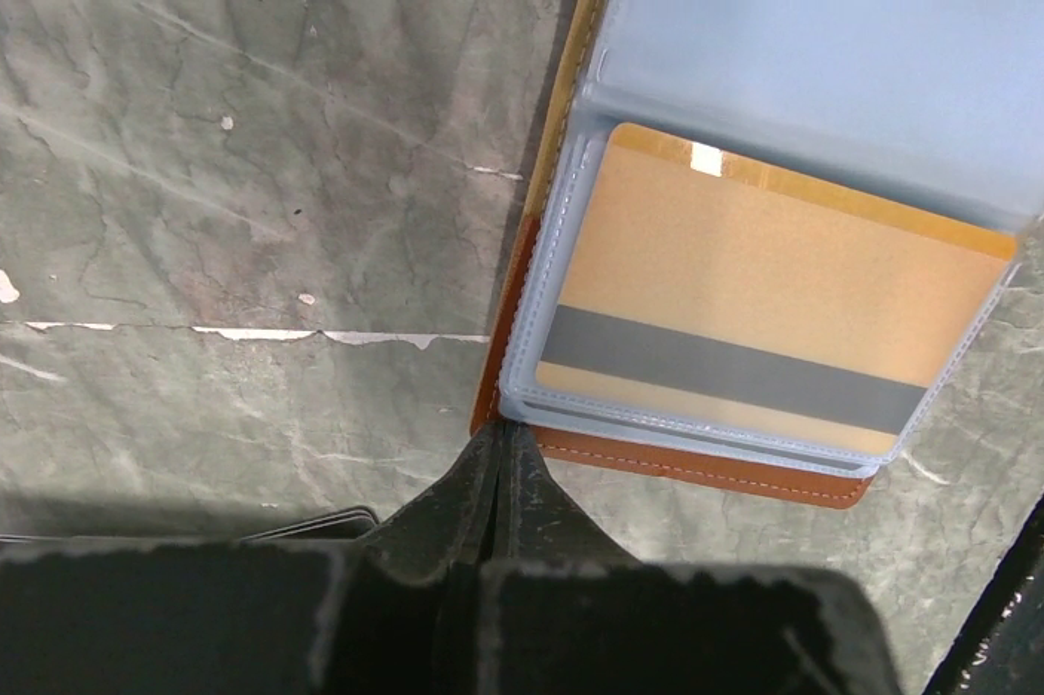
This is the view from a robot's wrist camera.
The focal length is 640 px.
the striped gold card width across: 5.4 cm
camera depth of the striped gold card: 12.7 cm
